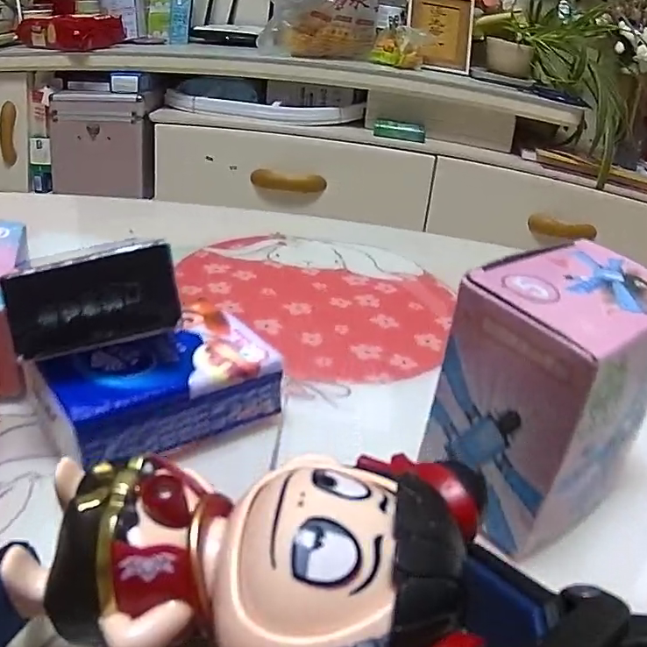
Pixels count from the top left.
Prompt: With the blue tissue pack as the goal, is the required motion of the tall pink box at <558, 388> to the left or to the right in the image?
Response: left

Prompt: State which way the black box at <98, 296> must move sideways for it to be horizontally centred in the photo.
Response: right

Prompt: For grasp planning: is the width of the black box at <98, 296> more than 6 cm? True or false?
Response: false

